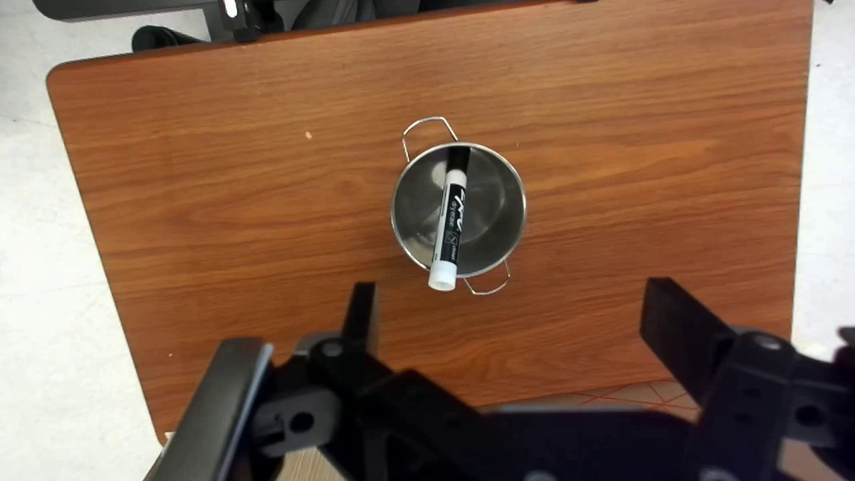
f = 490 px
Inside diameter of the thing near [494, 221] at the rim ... 8.9 centimeters
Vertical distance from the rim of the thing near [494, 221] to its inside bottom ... 7.1 centimeters
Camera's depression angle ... 74°
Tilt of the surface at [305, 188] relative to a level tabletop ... 0°
